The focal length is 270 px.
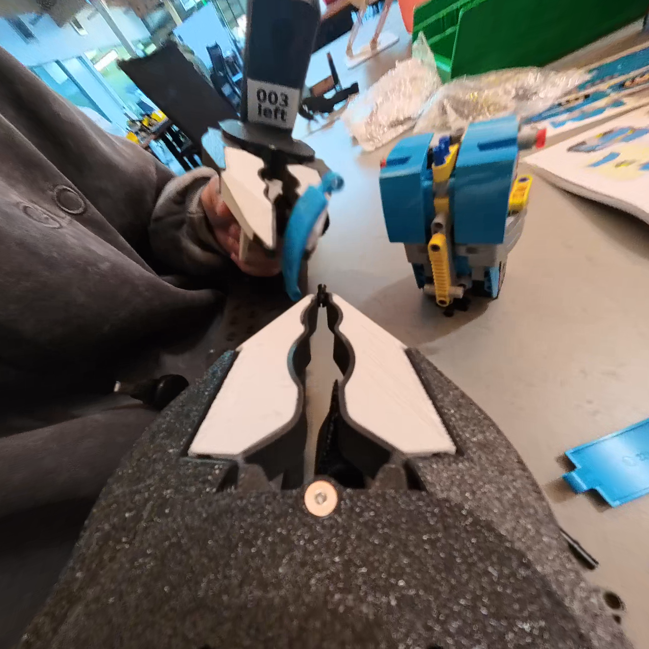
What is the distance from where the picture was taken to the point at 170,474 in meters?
0.059

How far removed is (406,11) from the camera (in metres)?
0.700

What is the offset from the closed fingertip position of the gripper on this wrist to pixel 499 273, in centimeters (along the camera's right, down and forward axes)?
(12.3, -2.0, 3.7)

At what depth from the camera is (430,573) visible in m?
0.042

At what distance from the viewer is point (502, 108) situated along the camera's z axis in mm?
293

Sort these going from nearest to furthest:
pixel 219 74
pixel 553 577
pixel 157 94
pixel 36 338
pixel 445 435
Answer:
pixel 553 577
pixel 445 435
pixel 36 338
pixel 157 94
pixel 219 74

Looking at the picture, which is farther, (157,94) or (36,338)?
(157,94)

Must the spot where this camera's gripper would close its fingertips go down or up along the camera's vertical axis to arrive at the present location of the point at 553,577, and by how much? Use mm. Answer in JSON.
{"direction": "down", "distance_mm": 57}

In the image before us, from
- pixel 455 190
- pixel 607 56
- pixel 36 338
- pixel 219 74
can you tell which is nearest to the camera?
pixel 455 190

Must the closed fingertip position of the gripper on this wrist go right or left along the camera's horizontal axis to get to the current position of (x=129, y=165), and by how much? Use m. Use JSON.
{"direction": "left", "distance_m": 0.219}

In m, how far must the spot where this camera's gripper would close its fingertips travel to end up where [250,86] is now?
0.177

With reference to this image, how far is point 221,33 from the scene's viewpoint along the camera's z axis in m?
3.997

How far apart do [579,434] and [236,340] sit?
25.6cm

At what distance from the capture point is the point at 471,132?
13.0 centimetres

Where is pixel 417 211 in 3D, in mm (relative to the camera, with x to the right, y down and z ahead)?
(52, -63, 152)

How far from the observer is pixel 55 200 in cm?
22.1

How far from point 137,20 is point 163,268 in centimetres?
731.2

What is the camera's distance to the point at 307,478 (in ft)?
0.594

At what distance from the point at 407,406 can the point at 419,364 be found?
1.9cm

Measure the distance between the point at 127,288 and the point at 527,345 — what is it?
1.002 ft

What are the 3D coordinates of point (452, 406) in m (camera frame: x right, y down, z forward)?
(0.035, 0.022, 0.074)

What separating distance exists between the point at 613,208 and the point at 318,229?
9.20 inches

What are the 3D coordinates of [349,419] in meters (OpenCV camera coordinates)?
(0.006, 0.025, 0.071)

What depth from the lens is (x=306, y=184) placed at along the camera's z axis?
0.177 m

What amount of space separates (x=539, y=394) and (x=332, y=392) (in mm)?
131

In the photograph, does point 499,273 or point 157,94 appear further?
point 157,94

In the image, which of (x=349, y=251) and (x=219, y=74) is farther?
(x=219, y=74)
